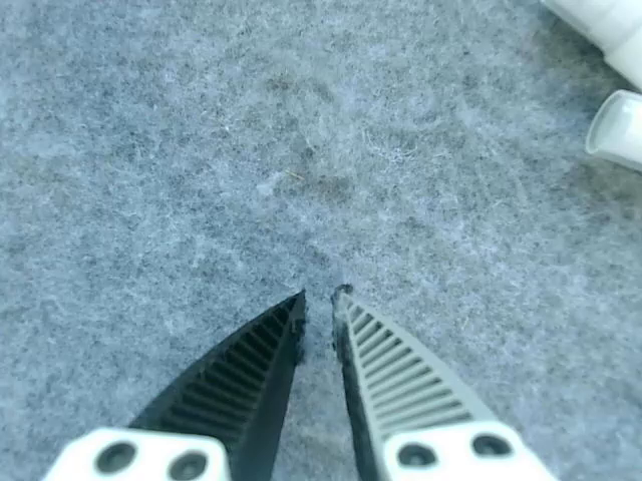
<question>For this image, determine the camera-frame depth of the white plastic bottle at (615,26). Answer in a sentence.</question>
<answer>From the look of it, the white plastic bottle at (615,26) is 4.6 inches from the camera.</answer>
